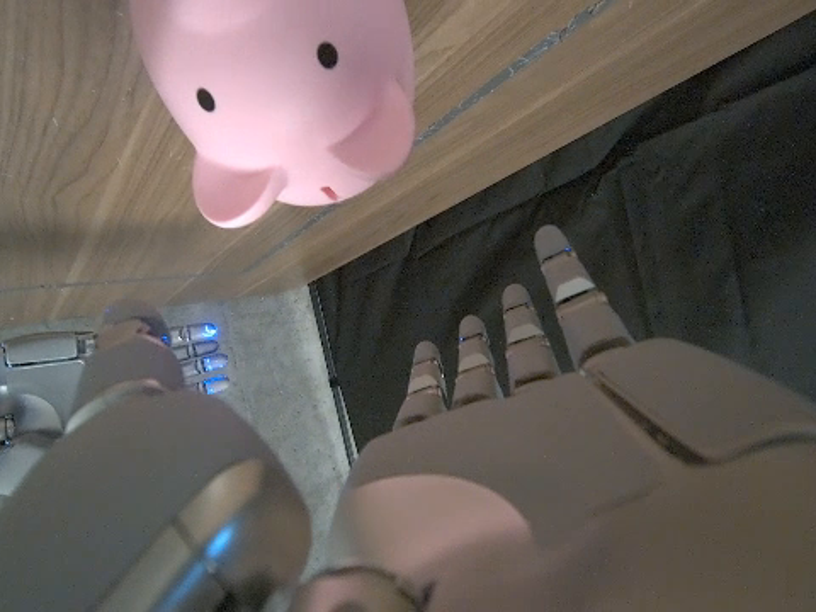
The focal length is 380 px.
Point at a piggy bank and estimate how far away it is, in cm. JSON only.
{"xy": [283, 73], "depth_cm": 13.2}
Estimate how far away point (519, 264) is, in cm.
63.6
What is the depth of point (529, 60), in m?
0.335
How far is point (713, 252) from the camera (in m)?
0.469
